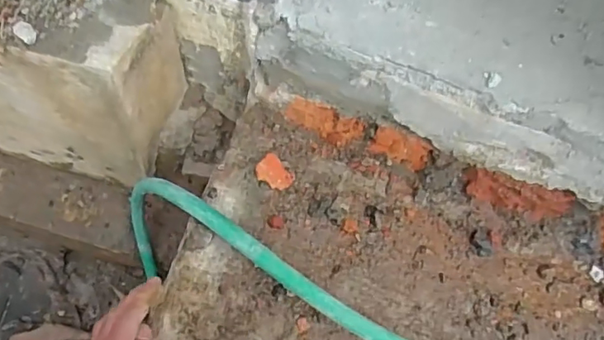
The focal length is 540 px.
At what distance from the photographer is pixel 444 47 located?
508 mm

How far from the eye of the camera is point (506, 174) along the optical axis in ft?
1.88

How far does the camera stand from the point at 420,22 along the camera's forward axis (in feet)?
1.70

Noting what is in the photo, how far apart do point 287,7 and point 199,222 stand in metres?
0.23

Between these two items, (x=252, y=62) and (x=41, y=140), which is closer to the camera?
(x=252, y=62)

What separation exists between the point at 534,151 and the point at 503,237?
0.360ft

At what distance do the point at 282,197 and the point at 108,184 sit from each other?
36.6cm

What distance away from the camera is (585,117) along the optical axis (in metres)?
0.49

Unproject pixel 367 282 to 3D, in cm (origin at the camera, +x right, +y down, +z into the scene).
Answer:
(6.9, 11.9, 57.2)

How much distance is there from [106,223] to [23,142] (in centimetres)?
17.0

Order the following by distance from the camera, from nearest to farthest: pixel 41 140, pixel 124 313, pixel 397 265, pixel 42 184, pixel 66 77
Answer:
pixel 124 313 < pixel 66 77 < pixel 397 265 < pixel 41 140 < pixel 42 184

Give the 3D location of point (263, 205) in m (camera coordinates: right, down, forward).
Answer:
(-0.042, 0.039, 0.589)

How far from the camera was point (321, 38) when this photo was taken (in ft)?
1.67

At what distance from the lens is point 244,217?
58.3 cm

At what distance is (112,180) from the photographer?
825 mm

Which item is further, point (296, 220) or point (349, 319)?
point (296, 220)

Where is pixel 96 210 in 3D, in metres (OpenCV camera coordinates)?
(-0.323, 0.064, 0.825)

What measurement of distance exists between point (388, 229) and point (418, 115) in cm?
13.4

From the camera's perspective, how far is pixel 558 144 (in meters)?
0.51

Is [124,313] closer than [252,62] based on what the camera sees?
Yes

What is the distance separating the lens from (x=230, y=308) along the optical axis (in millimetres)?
545

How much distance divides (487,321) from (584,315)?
10.4cm

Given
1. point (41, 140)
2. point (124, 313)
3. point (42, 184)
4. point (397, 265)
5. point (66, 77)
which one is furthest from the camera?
point (42, 184)
